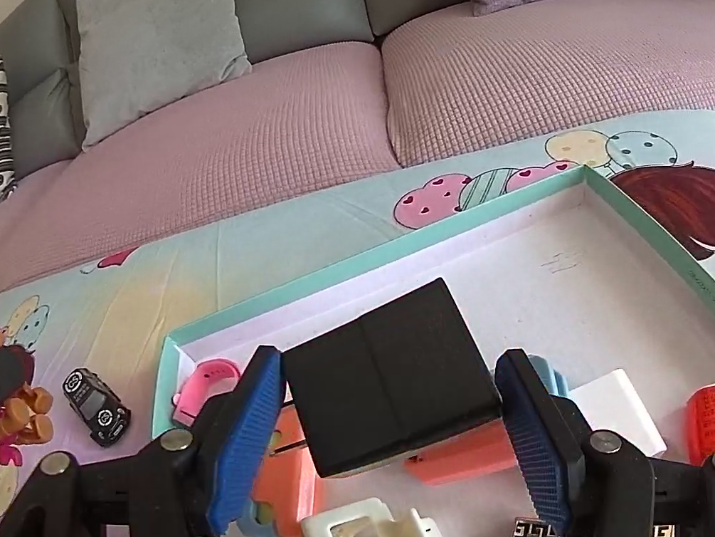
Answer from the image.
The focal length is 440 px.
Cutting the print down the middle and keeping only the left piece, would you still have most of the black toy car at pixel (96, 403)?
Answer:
yes
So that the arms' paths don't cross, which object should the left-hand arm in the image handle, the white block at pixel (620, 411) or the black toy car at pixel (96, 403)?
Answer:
the black toy car
